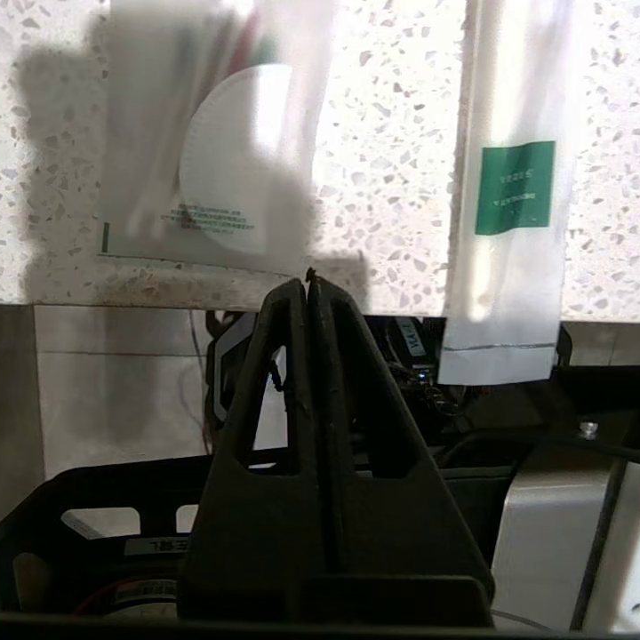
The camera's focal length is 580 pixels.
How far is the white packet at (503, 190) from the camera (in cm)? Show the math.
Actual size ≈ 3.7 cm
Opposite edges: (463, 186), (570, 198)
Size in the image = √((570 − 463)² + (198 − 186)²) = 108 px
Distance = focal length × actual size / size in the image = 580 × 3.7 / 108 = 19.9 cm
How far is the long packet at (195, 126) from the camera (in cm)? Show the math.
Actual size ≈ 6.5 cm
Opposite edges: (107, 119), (314, 137)
Size in the image = √((314 − 107)² + (137 − 119)²) = 208 px
Distance = focal length × actual size / size in the image = 580 × 6.5 / 208 = 18.1 cm
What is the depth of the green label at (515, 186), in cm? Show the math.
Actual size ≈ 2.7 cm
Opposite edges: (512, 228), (518, 146)
Size in the image = √((518 − 512)² + (228 − 146)²) = 82 px
Distance = focal length × actual size / size in the image = 580 × 2.7 / 82 = 19.1 cm
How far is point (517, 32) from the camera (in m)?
0.174
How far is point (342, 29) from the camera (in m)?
0.178
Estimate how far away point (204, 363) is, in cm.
119.2
